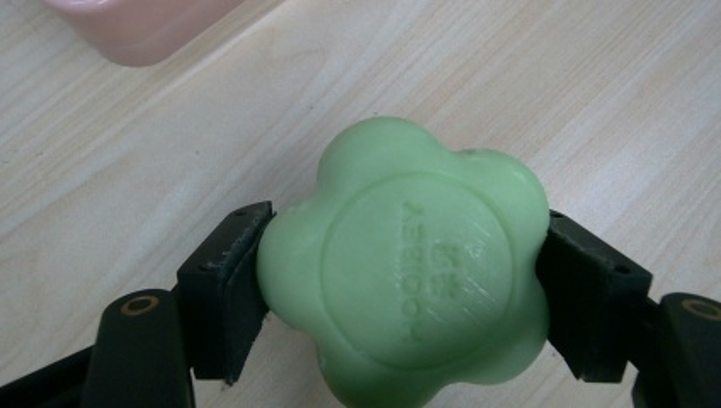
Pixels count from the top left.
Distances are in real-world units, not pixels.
### The spot at pixel [374, 255] from the spot at pixel [448, 373], distance?
Roughly 3 centimeters

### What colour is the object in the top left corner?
It is pink.

### how far away is the spot at pixel [374, 255] from the camera in this shot
Roughly 7 centimeters

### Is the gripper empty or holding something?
Holding something

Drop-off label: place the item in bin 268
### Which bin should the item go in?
Bin 268

### camera distance: the green flower-shaped soap at [408, 262] less than the spot at pixel [306, 50]? Reply YES or NO.
YES

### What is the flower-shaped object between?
It is between the two black gripper jaws.

